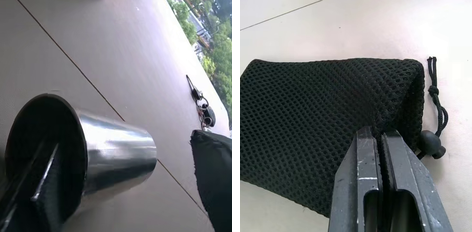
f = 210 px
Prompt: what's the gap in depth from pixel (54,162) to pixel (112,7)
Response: 217 mm

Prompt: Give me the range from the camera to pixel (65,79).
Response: 171 mm

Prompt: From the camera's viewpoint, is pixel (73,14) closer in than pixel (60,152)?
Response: no

